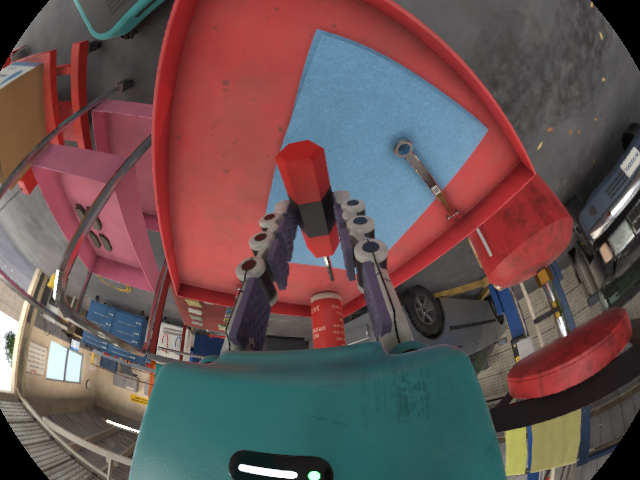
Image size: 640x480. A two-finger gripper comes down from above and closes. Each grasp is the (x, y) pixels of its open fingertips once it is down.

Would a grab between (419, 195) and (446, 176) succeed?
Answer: Yes

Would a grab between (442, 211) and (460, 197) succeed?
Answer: No

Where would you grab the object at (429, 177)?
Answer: [[422, 194], [444, 178]]

